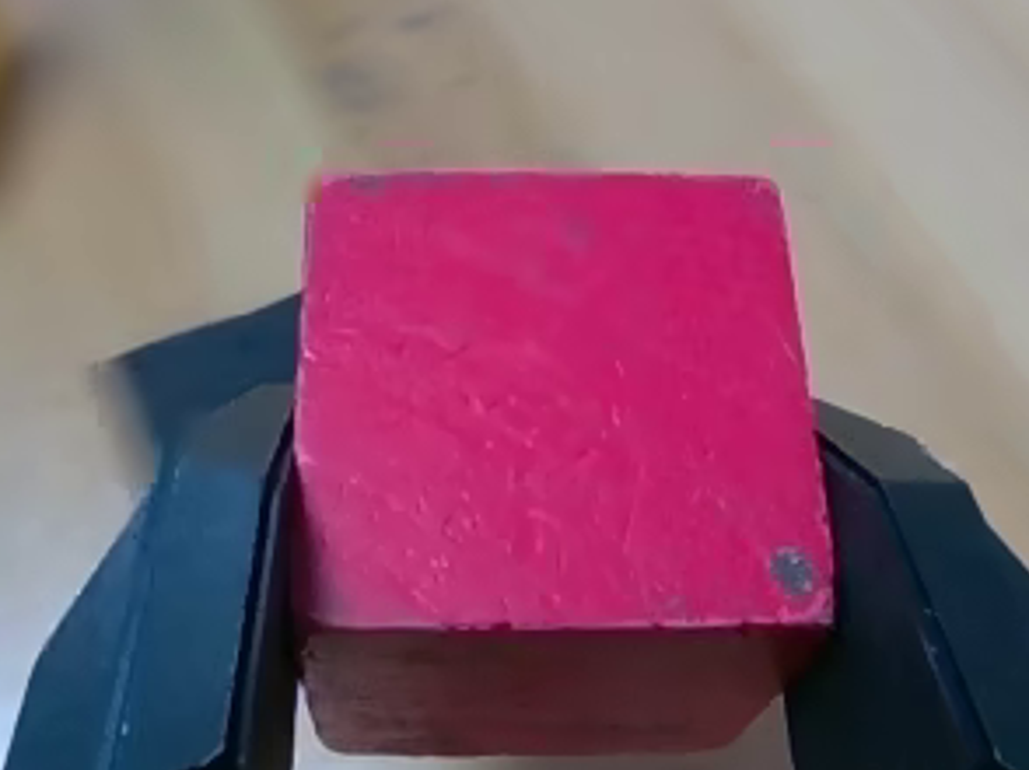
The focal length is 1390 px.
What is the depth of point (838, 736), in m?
0.103
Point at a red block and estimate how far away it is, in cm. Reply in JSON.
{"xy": [561, 554], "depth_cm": 10.0}
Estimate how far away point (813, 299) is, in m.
0.213
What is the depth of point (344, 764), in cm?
17.8
